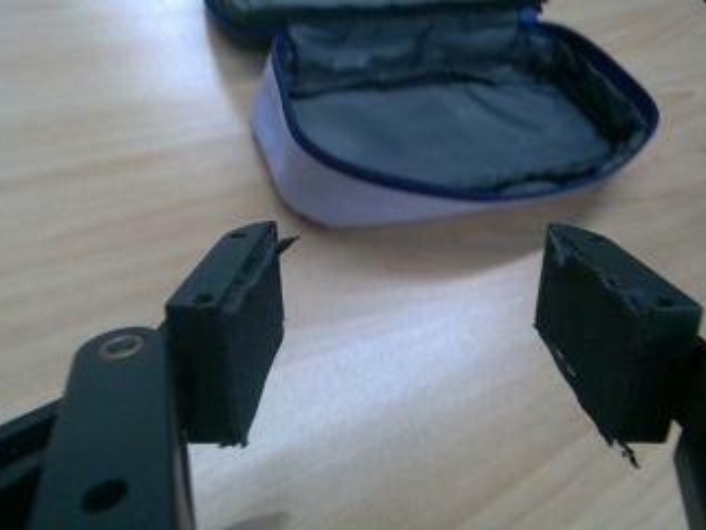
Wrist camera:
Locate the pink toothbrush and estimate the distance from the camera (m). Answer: I can't find the pink toothbrush in this picture.
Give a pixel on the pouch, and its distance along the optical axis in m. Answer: (455,133), 0.272 meters
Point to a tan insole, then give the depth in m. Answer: I can't find the tan insole in this picture.
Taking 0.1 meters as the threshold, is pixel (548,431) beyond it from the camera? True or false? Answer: true
